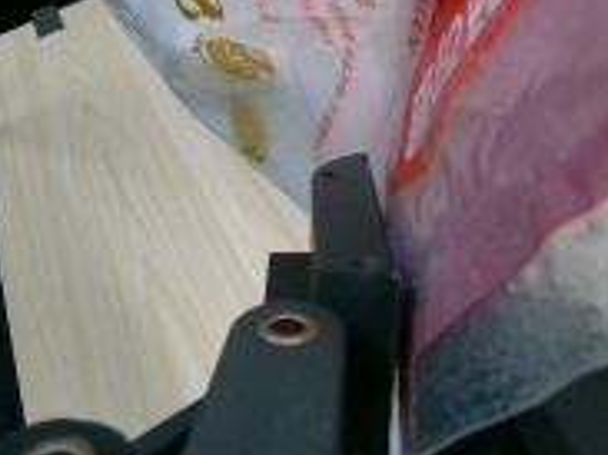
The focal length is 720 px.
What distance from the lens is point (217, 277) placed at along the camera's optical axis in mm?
323

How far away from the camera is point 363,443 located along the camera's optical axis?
0.275 feet

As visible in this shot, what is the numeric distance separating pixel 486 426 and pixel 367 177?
41 millimetres

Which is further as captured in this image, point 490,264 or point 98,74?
point 98,74

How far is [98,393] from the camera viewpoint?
297mm

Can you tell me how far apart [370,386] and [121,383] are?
0.234 meters

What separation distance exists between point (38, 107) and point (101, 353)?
0.703ft

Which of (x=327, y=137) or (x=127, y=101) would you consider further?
(x=127, y=101)

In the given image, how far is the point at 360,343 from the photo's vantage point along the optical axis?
0.082 metres

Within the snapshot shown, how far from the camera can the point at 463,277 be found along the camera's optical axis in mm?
78

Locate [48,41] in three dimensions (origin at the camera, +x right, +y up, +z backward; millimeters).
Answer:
(-186, 135, -518)

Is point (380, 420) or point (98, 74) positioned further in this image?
point (98, 74)

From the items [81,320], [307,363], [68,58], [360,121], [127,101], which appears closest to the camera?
[307,363]

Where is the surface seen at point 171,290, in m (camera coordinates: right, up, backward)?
(-0.059, -0.028, -0.325)

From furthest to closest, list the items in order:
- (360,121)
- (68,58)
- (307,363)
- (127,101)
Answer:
(68,58)
(127,101)
(360,121)
(307,363)

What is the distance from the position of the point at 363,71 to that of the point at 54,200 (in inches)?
11.66

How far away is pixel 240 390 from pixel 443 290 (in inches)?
1.04

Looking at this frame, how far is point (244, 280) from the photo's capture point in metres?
0.318

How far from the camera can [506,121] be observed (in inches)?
3.16

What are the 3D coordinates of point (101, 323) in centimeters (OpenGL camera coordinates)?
(-8.9, -4.2, -32.2)

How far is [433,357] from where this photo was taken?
0.078 metres

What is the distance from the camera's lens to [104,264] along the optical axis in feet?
1.140
